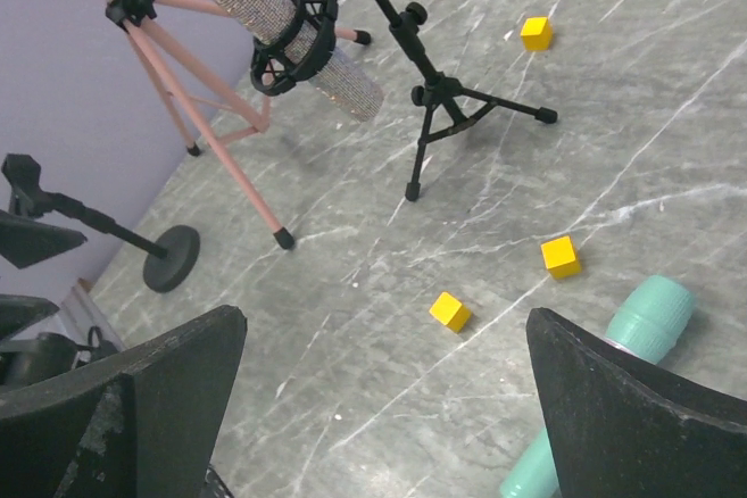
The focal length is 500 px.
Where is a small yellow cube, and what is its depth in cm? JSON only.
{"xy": [448, 310], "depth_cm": 45.3}
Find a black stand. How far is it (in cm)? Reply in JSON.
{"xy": [174, 251], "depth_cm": 74.5}
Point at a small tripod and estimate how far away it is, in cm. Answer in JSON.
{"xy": [431, 96], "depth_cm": 50.3}
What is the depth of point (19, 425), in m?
0.064
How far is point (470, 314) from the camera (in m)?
0.465
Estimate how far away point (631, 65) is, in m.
0.499
